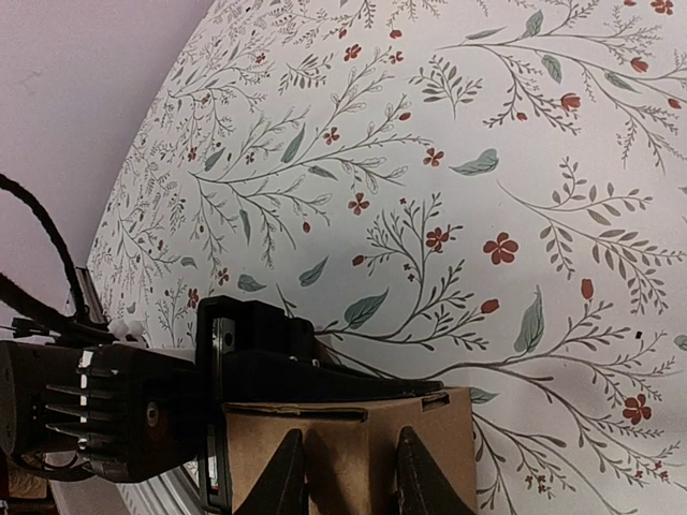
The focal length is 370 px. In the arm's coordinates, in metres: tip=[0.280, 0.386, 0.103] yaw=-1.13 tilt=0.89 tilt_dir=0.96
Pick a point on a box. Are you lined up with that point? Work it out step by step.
Box: at (349, 439)
Spot straight below the gripper: (349, 444)
Gap right in the image ~ 0.004 m
Gap up in the image ~ 0.002 m
Image right, in the arm's axes = (cos(yaw), sin(yaw)) = (cos(-1.13), sin(-1.13)) = (0.427, -0.904)
Image up, in the arm's axes = (-sin(yaw), cos(yaw)) = (0.904, 0.427)
Move = gap right * image right + gap up * image up = 0.004 * (0.427, -0.904) + 0.002 * (0.904, 0.427) = (0.004, -0.003) m
Target = tip + move = (0.280, 0.386) + (0.004, -0.003) = (0.284, 0.383) m
Distance to move = sqrt(0.004**2 + (-0.003)**2) = 0.005 m
Lined up (within 0.02 m)? 0.005 < 0.02, so yes
